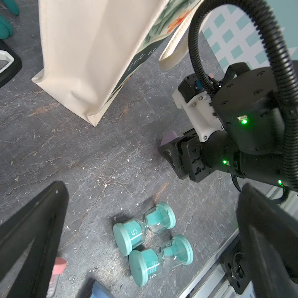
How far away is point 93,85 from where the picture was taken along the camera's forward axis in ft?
0.744

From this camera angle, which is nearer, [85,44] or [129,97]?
[85,44]

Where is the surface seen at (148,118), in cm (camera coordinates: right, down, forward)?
(-0.4, -7.1, 41.0)

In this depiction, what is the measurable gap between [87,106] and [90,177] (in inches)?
4.75

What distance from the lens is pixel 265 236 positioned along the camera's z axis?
0.084 metres

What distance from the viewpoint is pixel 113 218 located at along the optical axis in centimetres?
29.5

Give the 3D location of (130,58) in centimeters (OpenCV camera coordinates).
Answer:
(-2.0, -9.0, 17.4)

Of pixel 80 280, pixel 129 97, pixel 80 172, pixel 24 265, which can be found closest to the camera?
pixel 24 265

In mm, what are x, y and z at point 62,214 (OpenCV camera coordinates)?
(-48, 34, 85)

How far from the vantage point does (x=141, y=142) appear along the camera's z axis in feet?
1.245

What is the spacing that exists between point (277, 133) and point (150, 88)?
299 mm

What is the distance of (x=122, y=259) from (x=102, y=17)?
12.61 inches

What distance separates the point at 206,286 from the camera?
0.365 m

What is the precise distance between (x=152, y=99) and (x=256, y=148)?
0.879ft

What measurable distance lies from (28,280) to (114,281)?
246mm

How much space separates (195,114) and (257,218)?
177 mm

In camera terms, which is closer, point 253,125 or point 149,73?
point 253,125

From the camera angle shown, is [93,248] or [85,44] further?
[93,248]

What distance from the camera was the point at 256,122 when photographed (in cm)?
17.0

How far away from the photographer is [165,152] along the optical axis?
0.293m

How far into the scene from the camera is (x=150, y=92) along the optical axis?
41.4 cm

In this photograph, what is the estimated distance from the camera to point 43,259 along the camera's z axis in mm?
69

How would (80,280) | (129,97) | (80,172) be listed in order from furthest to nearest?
(129,97) → (80,172) → (80,280)
